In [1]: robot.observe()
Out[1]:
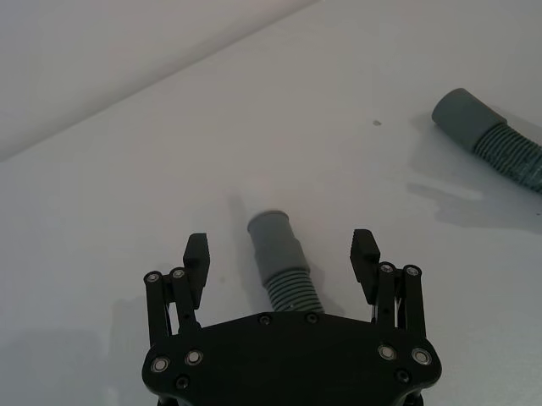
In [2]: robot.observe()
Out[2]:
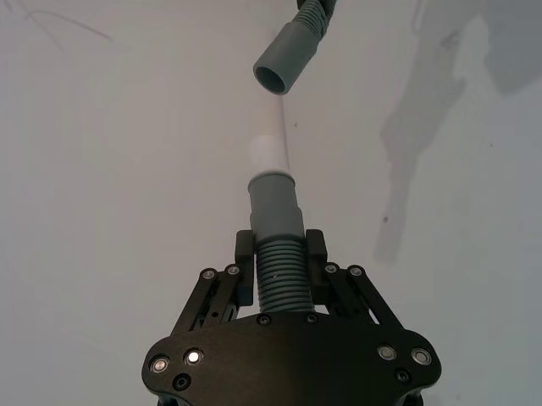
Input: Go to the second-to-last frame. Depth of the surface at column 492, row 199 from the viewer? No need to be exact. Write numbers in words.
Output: two hundred eighteen millimetres
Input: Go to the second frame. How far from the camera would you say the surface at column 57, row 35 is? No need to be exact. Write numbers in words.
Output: three hundred twenty-four millimetres
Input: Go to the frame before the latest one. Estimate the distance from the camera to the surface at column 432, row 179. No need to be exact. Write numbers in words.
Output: two hundred thirty-four millimetres
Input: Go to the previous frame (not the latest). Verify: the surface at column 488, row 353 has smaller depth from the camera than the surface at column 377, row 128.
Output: yep
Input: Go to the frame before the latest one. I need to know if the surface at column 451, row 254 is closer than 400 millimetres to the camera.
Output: yep
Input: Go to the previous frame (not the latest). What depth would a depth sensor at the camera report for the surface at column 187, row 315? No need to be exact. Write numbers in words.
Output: one hundred twenty-seven millimetres
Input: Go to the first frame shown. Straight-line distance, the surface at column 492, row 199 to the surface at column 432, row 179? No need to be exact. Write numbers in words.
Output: thirty-nine millimetres
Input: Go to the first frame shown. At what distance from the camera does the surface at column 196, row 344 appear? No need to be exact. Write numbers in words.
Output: one hundred five millimetres
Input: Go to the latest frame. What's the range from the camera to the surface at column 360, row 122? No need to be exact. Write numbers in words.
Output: two hundred ninety-seven millimetres
